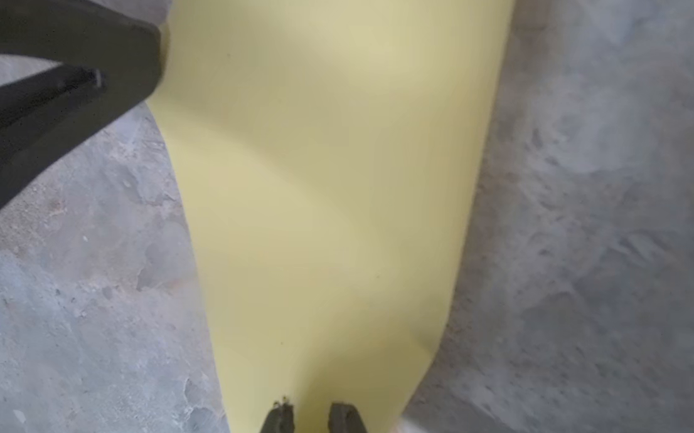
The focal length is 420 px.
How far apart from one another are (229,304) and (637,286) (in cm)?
9.7

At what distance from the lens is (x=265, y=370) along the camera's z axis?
4.85 inches

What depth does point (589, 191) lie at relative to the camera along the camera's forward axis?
84 mm

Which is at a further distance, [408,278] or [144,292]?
[144,292]

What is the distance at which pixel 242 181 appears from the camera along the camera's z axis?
108mm

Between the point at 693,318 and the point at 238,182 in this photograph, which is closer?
the point at 693,318

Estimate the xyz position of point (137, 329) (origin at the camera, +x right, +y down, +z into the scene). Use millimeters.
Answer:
(-73, 36, 143)

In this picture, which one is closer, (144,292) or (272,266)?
(272,266)

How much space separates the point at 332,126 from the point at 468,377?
6.2 cm

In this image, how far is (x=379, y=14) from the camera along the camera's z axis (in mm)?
83

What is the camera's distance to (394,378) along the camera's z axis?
4.28 inches

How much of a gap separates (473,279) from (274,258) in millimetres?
49

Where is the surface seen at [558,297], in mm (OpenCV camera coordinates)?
(42, 15, 92)

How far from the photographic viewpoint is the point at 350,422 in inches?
3.52

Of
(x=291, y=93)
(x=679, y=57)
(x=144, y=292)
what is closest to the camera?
(x=679, y=57)

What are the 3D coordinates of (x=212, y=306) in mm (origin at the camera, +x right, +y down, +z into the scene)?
(-41, 25, 126)

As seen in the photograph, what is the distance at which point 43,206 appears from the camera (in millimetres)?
145

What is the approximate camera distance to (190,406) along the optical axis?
14.3 centimetres

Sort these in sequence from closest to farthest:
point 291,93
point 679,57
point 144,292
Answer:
point 679,57, point 291,93, point 144,292

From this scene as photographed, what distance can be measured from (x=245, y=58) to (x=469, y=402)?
0.093 meters

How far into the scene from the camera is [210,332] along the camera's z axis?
129 millimetres

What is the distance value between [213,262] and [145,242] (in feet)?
0.092
